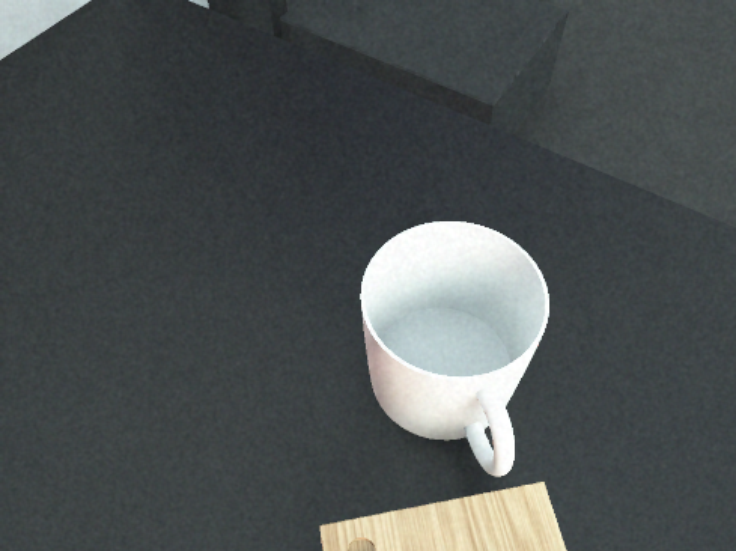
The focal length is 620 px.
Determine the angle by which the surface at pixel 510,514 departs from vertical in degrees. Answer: 90 deg.
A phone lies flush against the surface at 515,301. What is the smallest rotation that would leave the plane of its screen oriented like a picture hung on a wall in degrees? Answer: 2 deg.
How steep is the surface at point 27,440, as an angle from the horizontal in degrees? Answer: 0 deg.
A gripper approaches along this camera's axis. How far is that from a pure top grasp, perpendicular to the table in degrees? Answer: 34 deg.
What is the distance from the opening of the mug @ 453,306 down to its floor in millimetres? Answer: 83 millimetres.
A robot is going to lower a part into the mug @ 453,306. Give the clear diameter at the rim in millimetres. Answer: 90 millimetres.
